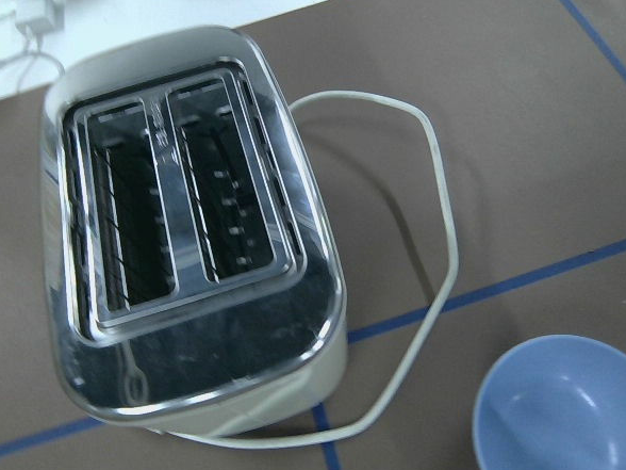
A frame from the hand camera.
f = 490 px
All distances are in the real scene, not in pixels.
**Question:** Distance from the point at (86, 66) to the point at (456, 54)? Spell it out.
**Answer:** Fifteen inches.

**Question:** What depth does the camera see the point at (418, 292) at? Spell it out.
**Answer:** Seventeen inches.

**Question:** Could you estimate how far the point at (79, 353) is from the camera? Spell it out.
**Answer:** Ten inches.

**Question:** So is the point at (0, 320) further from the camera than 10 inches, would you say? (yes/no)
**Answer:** Yes.

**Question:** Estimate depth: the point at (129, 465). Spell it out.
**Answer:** Fifteen inches.

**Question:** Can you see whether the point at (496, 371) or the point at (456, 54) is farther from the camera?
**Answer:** The point at (456, 54).

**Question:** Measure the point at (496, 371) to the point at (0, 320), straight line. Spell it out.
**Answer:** Seventeen inches.

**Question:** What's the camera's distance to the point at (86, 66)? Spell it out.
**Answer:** Fourteen inches.

